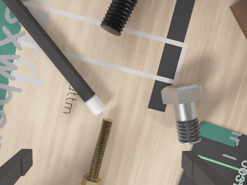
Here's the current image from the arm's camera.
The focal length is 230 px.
How do I reposition the tool tip sideways and up or down so it's aimed at the pencil in inches? Return JSON. Positive means right and down. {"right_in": -1.4, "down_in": -2.6}
Which of the card and the bolt at (98, 154) sits nearer to my fingertips? Return JSON. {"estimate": "bolt"}
Quick check: fingertips to the pencil, along the approach axis, how far in inches? Return JSON. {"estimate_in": 0.7}
